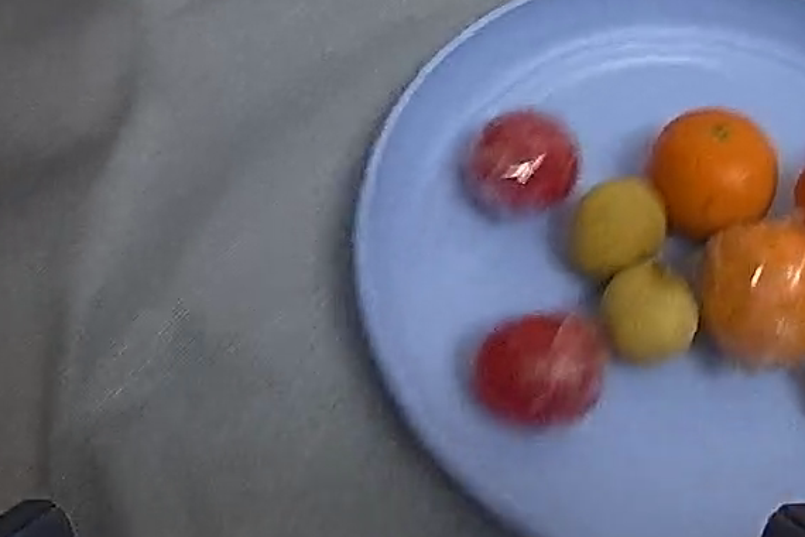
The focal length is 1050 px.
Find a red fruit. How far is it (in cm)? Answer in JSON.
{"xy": [537, 370], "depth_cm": 26.0}
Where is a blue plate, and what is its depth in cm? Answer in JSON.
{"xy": [663, 485], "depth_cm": 26.6}
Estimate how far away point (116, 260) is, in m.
0.301
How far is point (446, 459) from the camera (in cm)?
24.8
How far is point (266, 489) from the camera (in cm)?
27.1
